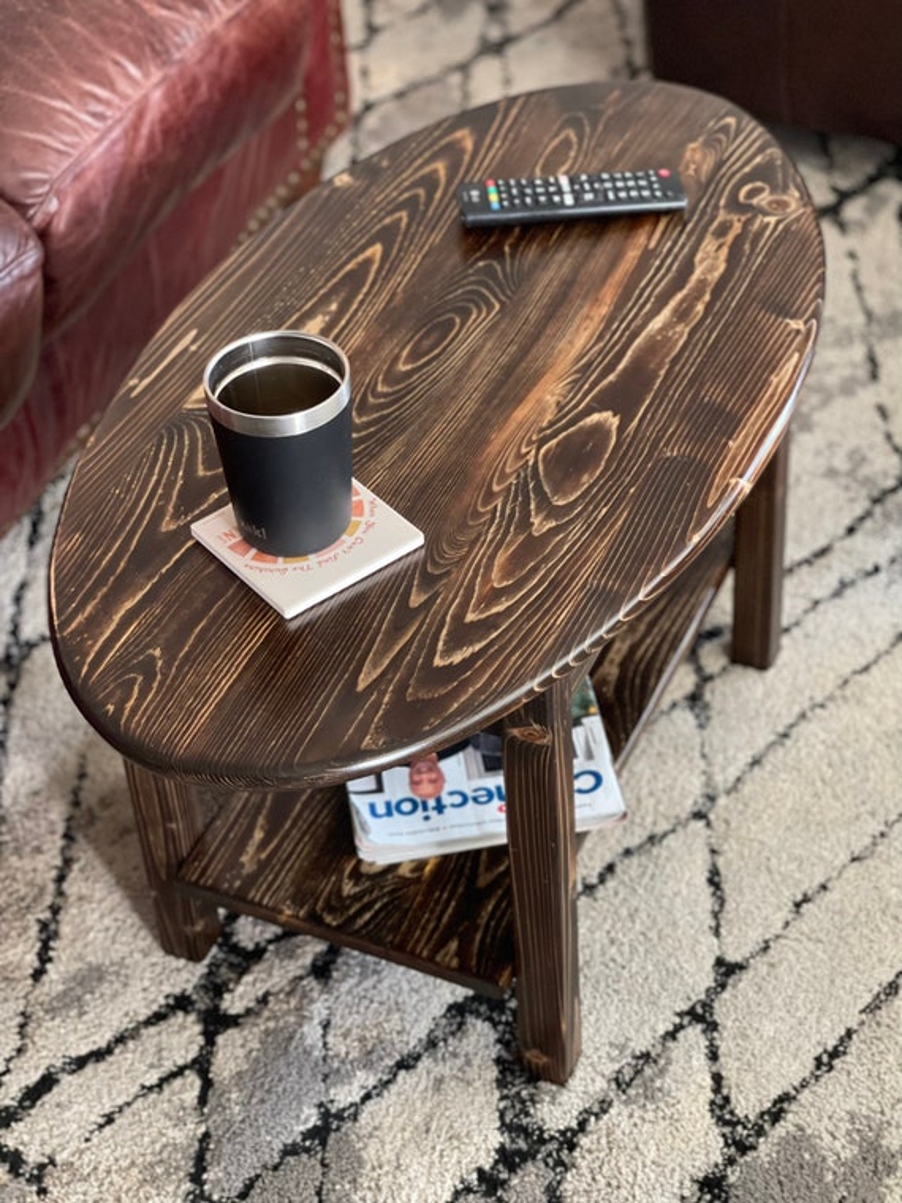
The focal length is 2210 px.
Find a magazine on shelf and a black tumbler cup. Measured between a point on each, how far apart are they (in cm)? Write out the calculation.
Magazine on shelf: at (472, 795), depth: about 167.6 cm
Black tumbler cup: at (284, 439), depth: about 140.8 cm
Offset in the image plane: about 27.9 cm
Depth offset = 167.6 - 140.8 = 26.8 cm
Straight-line distance = sqrt(offset in the image plane^2 + depth offset^2) = sqrt(27.9^2 + 26.8^2) = 38.7 cm
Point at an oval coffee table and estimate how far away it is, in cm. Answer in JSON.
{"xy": [510, 494], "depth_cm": 152.4}
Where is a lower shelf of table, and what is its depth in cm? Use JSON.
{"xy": [431, 891], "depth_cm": 167.0}
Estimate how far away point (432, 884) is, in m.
1.677
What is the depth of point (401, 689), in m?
1.409
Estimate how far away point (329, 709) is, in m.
1.401
